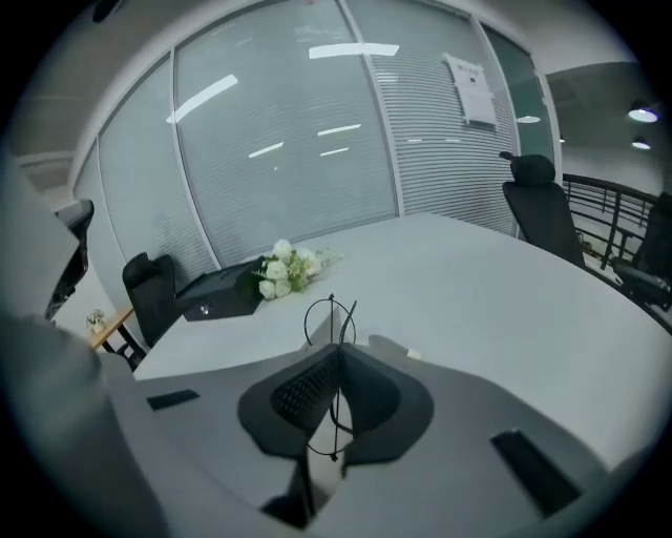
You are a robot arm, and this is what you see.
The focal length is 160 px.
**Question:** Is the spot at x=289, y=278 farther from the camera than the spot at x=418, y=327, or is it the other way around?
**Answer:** I think the spot at x=289, y=278.

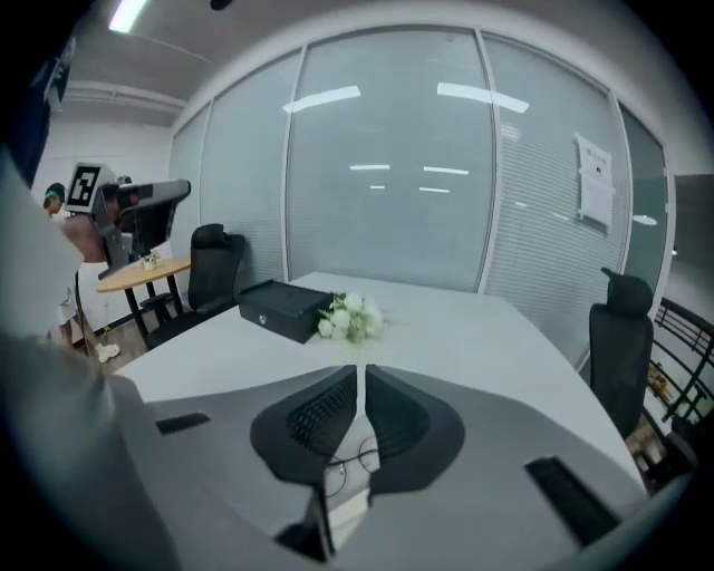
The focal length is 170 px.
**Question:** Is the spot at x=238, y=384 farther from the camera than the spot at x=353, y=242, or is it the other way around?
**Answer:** I think the spot at x=353, y=242.

